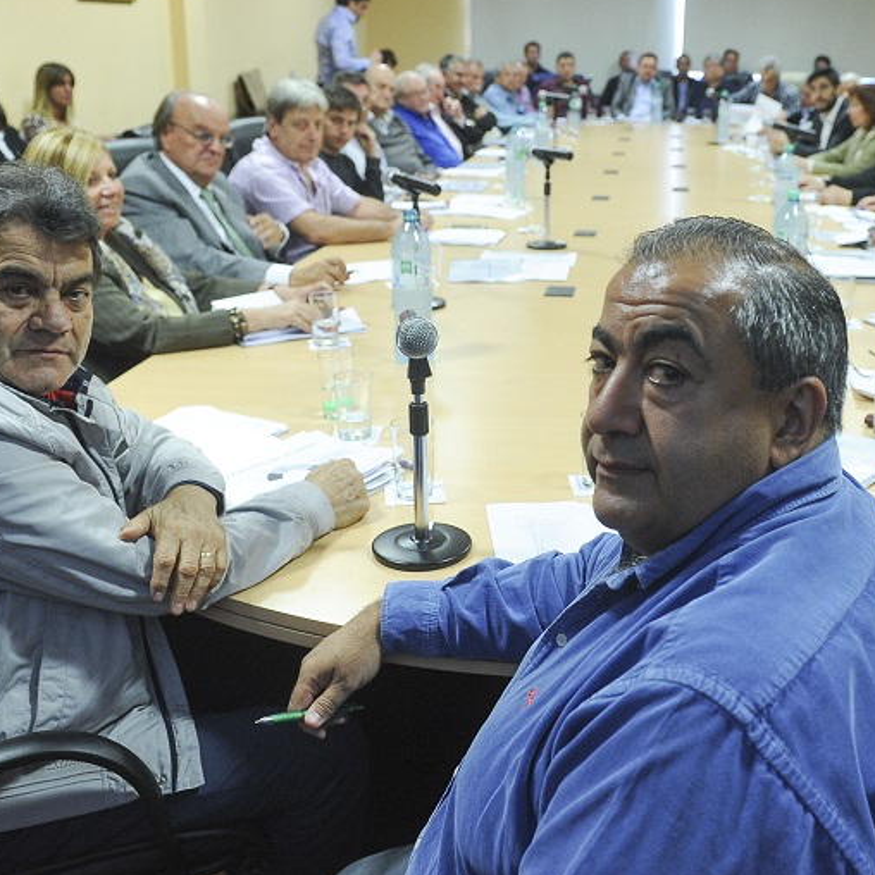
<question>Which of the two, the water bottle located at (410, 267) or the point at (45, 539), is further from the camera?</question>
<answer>My answer is the water bottle located at (410, 267).</answer>
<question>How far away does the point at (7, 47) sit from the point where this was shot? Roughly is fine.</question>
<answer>It's 18 feet away.</answer>
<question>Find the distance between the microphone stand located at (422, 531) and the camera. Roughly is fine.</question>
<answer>The camera is 6 feet from the microphone stand located at (422, 531).</answer>
